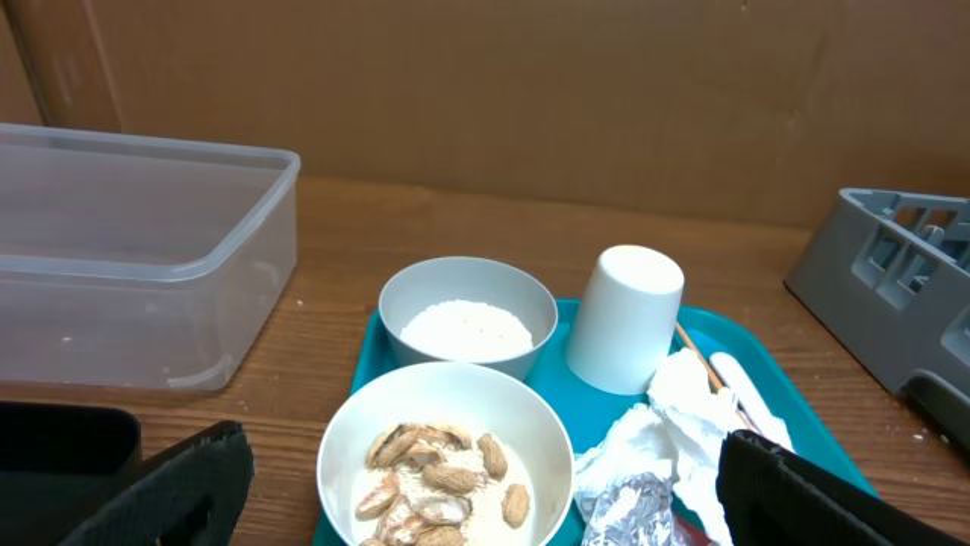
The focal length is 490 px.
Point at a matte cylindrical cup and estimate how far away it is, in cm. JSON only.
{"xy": [617, 349], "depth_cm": 32.4}
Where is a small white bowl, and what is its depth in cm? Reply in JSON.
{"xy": [463, 395], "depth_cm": 28.2}
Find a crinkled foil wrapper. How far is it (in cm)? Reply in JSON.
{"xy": [628, 514], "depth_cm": 23.3}
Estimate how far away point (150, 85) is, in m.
0.560
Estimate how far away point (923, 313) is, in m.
0.360
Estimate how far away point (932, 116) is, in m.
0.550
